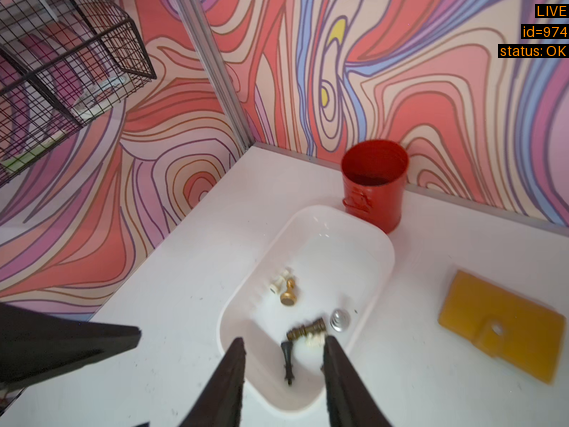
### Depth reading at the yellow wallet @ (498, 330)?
10.8 in

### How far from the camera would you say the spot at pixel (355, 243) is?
15.7 in

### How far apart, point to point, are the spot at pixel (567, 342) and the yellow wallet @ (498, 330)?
2.8 in

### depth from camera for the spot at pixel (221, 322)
12.8 in

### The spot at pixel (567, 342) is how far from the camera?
10.5 in

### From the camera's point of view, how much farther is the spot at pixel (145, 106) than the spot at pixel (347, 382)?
16.4 in

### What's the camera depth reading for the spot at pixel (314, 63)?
17.2 in

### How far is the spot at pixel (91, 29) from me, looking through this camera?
16.2 in

